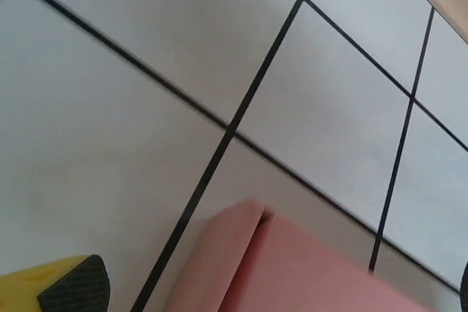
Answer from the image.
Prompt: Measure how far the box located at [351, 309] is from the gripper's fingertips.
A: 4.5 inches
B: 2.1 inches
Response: B

